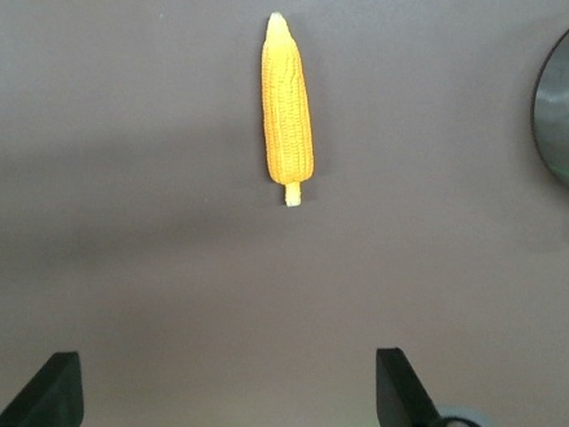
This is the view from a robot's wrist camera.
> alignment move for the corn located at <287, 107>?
right 39 mm and up 86 mm
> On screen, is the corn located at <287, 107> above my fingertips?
yes
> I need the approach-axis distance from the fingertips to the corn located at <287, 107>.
377 mm
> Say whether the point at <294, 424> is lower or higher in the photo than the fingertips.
lower
